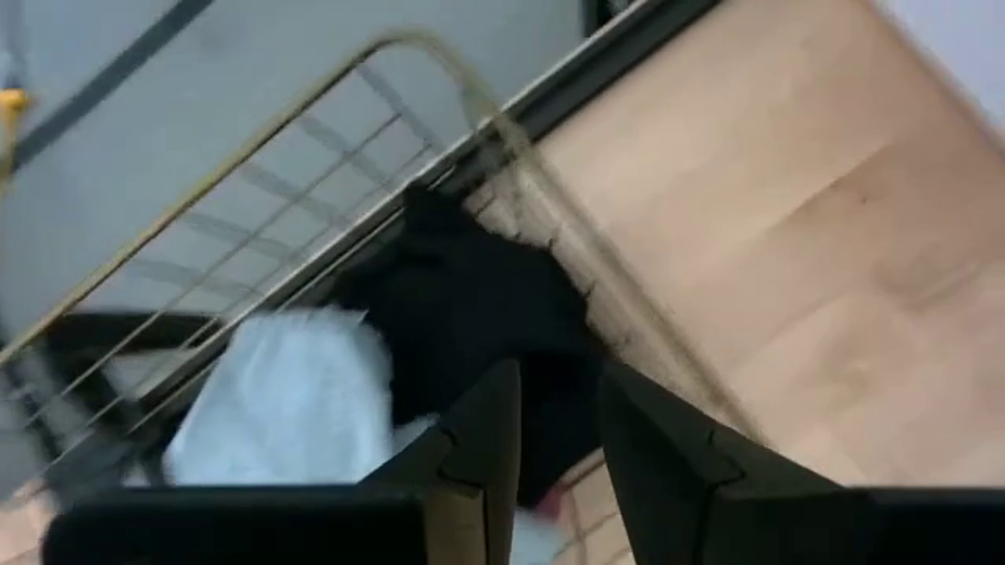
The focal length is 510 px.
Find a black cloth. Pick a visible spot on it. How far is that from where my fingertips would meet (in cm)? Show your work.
Where the fingertips would meet: at (553, 376), depth: about 11.0 cm
Black cloth: at (468, 297), depth: about 21.3 cm
Forward = object depth - fingertip depth = 21.3 - 11.0 = 10.3 cm
Right of the fingertips: about -2.6 cm
Down from the fingertips: about -1.5 cm
Total distance = sqrt(forward^2 + right^2 + down^2) = sqrt(10.3^2 + (-2.6)^2 + (-1.5)^2) = 10.7 cm
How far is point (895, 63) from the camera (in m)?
0.249
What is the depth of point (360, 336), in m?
0.204
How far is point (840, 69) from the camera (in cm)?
25.4
